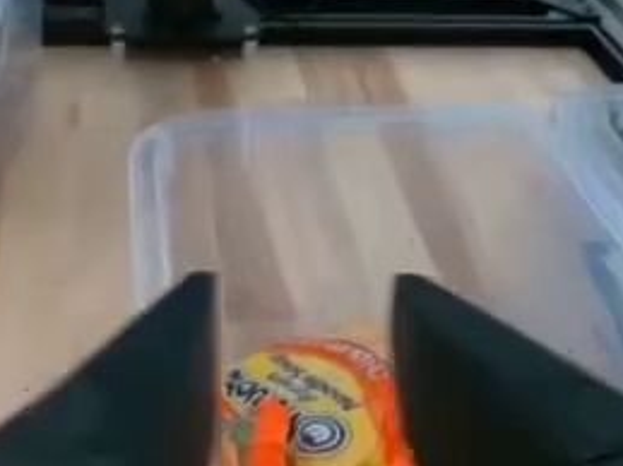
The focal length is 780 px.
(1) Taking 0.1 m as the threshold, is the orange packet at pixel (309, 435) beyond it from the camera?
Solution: yes
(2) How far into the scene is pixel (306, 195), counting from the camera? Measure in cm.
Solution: 36.2 cm
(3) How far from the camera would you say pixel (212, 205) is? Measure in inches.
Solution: 13.6 in
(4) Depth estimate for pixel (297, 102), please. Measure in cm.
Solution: 59.7 cm
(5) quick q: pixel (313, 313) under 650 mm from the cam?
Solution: yes
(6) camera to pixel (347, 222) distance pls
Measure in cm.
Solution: 38.2 cm
